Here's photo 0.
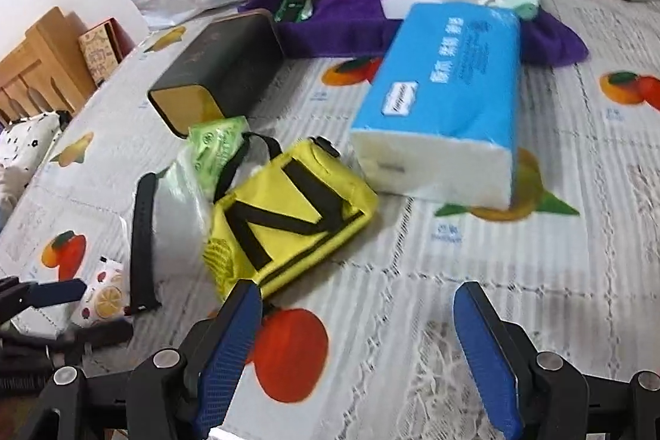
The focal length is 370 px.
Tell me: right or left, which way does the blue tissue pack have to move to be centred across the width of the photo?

Left

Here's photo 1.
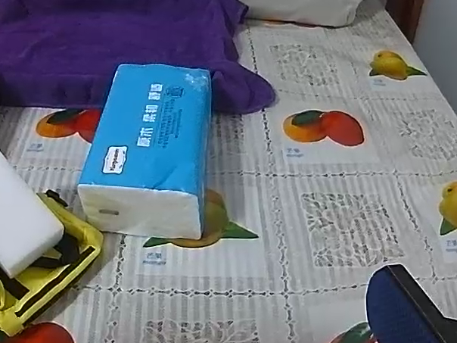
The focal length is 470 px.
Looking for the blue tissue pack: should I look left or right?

Left

